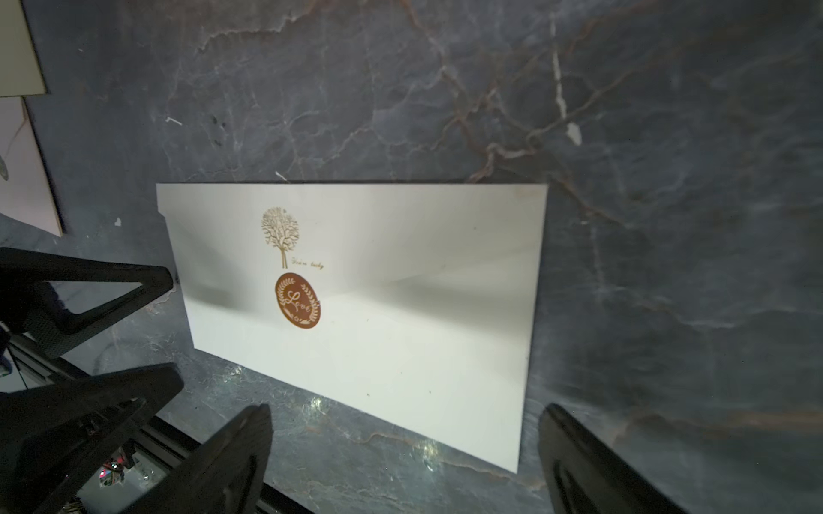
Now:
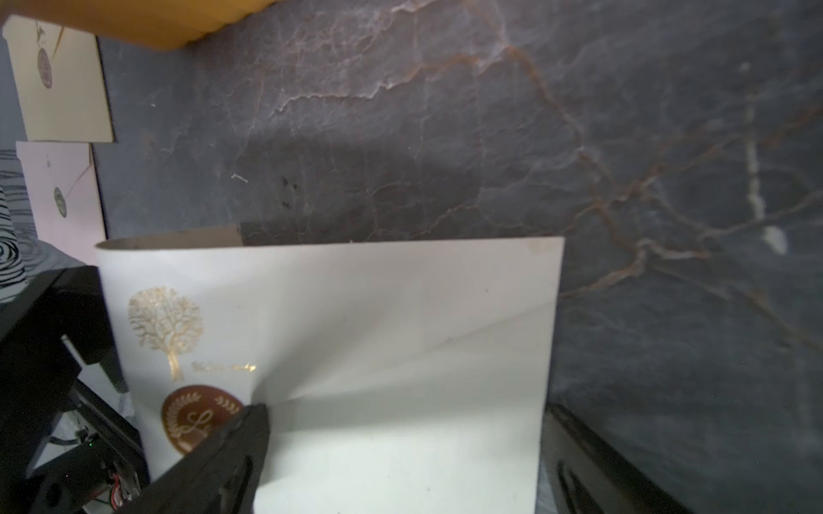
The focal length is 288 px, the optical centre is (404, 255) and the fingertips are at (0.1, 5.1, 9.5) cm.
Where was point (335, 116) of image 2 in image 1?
[251, 52]
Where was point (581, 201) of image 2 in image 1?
[447, 115]
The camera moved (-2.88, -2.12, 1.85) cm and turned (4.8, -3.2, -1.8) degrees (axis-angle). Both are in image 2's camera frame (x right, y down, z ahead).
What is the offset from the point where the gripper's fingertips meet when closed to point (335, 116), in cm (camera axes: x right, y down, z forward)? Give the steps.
Same point in image 1: (251, 52)
Lens distortion: small
Without the rotation = (251, 52) rotated by (-4.8, 3.2, 1.8) degrees = (284, 87)
Shift in x = 284 - 335 = -51 px
Pixels from centre = 284 - 404 = -120 px
Depth = (focal length * move right - pixels from centre * move ahead) / shift = (288 * (-2.88) - (-120) * 1.85) / (-51) = (-829.44 - (-222)) / (-51) = -607.44 / (-51) = 11.9 cm
Right of the camera ≈ -2.8 cm
Down from the camera ≈ -5.4 cm
Offset = (right, down, depth) - fingertips = (-2.8, -5.4, 11.9) - (0.1, 5.1, 9.5) = (-2.9, -10.5, 2.4) cm
Between the fingers? no
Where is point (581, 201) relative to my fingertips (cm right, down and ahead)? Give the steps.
Same point in image 1: (447, 115)
Lens distortion: small
Without the rotation = (447, 115) rotated by (-4.8, 3.2, 1.8) degrees = (466, 144)
Shift in x = 466 - 581 = -115 px
Pixels from centre = 466 - 404 = 62 px
Depth = (focal length * move right - pixels from centre * move ahead) / shift = (288 * (-2.88) - 62 * 1.85) / (-115) = (-829.44 - 114.7) / (-115) = -944.14 / (-115) = 8.2 cm
Right of the camera = (x - centre x) * depth / focal length = (581 - 404) * 8.2 / 288 = 5.0 cm
Down from the camera = (y - centre y) * depth / focal length = (201 - 255) * 8.2 / 288 = -1.5 cm
Offset = (right, down, depth) - fingertips = (5.0, -1.5, 8.2) - (0.1, 5.1, 9.5) = (4.9, -6.6, -1.3) cm
Between the fingers? no
